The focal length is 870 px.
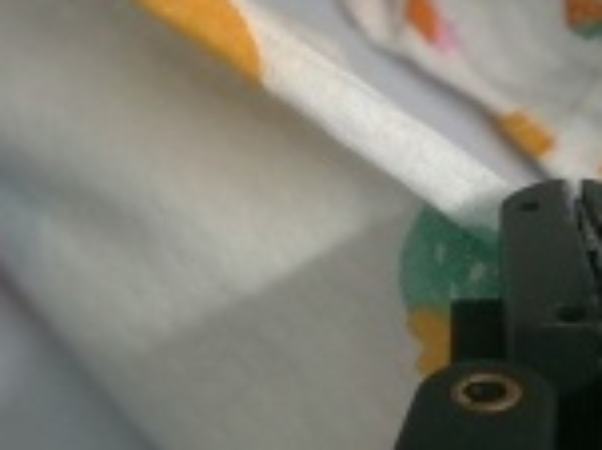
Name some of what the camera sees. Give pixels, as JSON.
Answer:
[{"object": "cloth", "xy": [149, 97]}]

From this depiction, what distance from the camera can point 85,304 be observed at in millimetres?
138

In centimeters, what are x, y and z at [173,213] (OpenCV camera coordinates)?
(-1.7, -0.2, 12.9)

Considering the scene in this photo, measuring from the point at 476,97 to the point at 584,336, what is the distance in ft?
0.408

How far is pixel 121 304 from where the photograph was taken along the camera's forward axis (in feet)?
0.418

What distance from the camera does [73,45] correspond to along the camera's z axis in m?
0.136

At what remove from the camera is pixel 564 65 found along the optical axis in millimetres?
214

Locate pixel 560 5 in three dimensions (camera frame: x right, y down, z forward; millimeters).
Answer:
(70, -60, 226)

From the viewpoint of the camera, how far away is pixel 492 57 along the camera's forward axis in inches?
7.94

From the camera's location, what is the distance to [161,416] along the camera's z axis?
0.400 feet

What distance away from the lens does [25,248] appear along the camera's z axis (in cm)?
14.3

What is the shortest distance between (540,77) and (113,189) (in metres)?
0.120

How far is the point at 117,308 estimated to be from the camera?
13.0cm
